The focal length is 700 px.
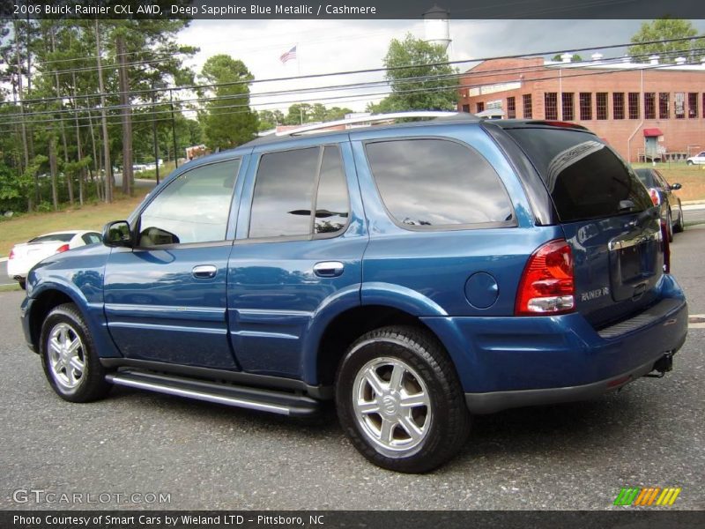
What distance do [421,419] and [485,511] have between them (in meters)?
0.67

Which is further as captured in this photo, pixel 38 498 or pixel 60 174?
pixel 60 174

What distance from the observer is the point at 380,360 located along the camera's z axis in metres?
3.76

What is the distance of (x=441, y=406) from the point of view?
11.6ft

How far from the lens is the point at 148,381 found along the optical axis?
4941mm

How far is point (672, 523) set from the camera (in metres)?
3.04

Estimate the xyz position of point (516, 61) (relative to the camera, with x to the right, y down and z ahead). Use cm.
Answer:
(1290, -1595, 5481)

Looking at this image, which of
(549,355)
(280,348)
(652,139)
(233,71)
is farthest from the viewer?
(233,71)

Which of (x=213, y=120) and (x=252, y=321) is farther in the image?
(x=213, y=120)

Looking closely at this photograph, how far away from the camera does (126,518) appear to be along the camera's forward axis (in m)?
3.41

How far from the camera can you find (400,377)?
3.71 meters

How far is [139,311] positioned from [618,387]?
3108 millimetres

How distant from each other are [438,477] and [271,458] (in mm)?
1015

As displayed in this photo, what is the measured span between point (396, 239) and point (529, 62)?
5760cm

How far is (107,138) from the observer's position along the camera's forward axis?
170ft

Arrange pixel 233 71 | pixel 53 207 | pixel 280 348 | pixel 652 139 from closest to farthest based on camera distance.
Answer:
pixel 280 348 → pixel 53 207 → pixel 652 139 → pixel 233 71

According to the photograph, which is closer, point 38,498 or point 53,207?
point 38,498

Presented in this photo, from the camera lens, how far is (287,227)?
4.25 metres

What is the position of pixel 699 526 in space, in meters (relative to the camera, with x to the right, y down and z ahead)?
(1.49, 1.12, 2.99)

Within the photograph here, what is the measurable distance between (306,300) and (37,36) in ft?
200

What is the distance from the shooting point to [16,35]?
55.5 metres

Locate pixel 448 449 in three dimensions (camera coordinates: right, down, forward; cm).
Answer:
(49, 95, 358)

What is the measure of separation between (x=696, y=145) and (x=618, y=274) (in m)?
73.6
